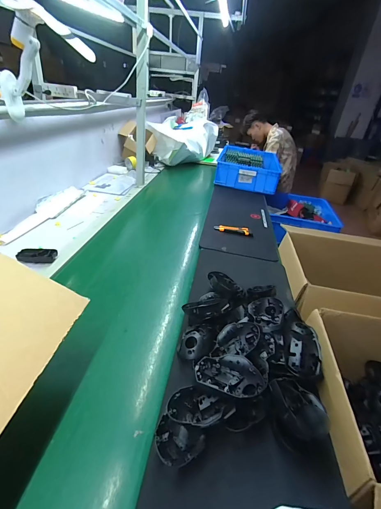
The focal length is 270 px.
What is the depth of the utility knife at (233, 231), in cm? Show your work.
Opposite edges: (213, 226), (251, 232)
Actual size across the line of sight ≈ 16.0 cm
Apparent size = √((251 - 213)² + (232 - 226)²) = 38 px
Depth = focal length · actual size / apparent size = 270 · 16.0 / 38 = 113.7 cm
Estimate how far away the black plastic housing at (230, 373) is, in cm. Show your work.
Opposite edges: (197, 362), (265, 389)
Actual size across the line of sight ≈ 12.6 cm
Apparent size = √((265 - 197)² + (389 - 362)²) = 73 px
Depth = focal length · actual size / apparent size = 270 · 12.6 / 73 = 46.6 cm
